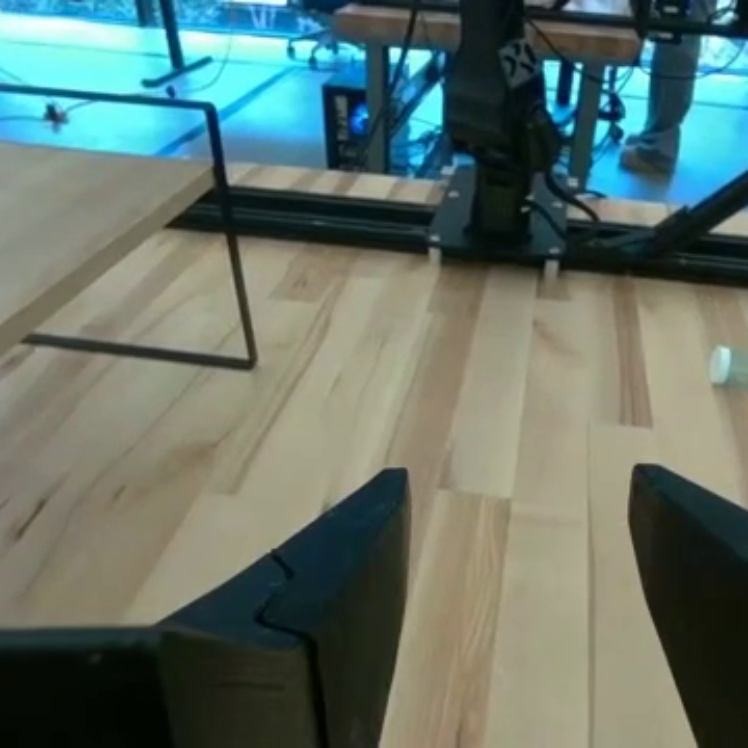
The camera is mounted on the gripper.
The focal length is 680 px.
Input: Is the white cap at x=722, y=360 to the left or right of the gripper in the image?
Output: Right
Input: Quick check: if the gripper pushes 90 cm straight ahead, do the fingertips stop short of the white cap at x=722, y=360?
Output: No
